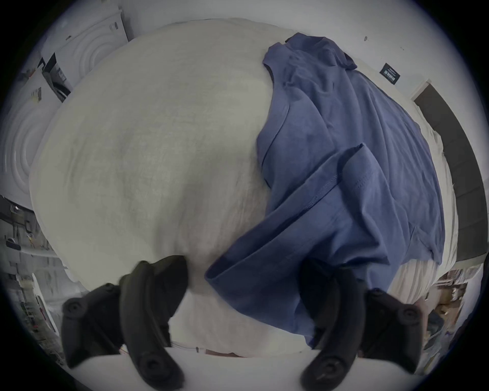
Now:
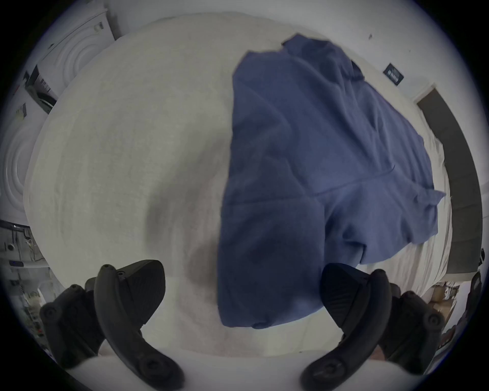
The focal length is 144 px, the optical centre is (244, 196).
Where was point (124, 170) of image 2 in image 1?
[160, 108]
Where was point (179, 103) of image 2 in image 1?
[209, 72]
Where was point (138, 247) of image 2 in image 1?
[162, 158]
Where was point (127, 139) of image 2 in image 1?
[164, 91]
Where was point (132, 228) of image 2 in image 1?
[160, 143]
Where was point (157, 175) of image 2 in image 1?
[192, 107]
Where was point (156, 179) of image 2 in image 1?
[191, 110]
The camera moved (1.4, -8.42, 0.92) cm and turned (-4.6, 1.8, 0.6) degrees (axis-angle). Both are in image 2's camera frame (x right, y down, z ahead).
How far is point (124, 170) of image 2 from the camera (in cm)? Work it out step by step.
Match in image 1: (160, 108)
Lens distortion: too large to triangulate
Estimated depth ≈ 10.5 cm
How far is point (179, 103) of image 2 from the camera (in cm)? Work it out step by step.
Match in image 1: (209, 72)
Lens distortion: too large to triangulate
Estimated depth ≈ 12.2 cm
